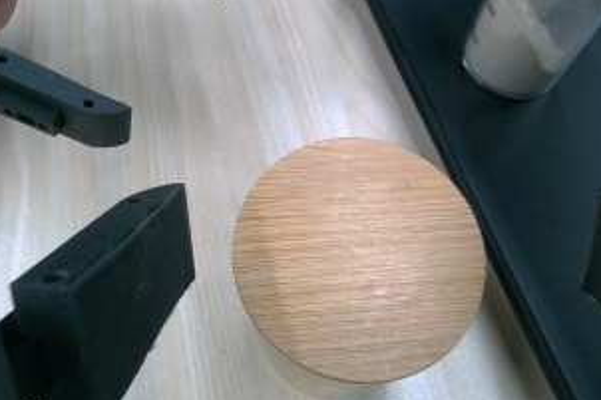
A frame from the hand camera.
need width of the wooden lid
Measure in centimeters. Tell me briefly.
Approximately 11.3cm.

what depth is the wooden lid at
Measure in centimeters. Tell me briefly.
19.8cm.

